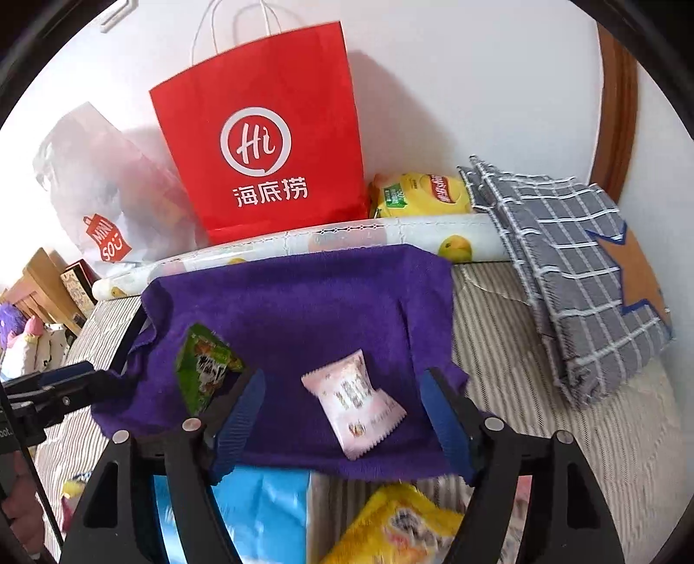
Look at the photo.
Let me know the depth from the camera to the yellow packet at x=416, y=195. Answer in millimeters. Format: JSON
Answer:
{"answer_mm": 327}
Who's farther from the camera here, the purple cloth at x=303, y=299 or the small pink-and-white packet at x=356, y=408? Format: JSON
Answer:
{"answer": "purple cloth"}
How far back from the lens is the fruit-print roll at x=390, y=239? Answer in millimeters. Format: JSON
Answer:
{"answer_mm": 274}
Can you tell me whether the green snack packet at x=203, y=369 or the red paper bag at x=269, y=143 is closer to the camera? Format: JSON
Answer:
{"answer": "green snack packet"}
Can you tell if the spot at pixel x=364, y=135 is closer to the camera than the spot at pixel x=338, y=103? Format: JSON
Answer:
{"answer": false}
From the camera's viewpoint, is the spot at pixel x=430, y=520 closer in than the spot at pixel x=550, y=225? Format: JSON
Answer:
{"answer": true}
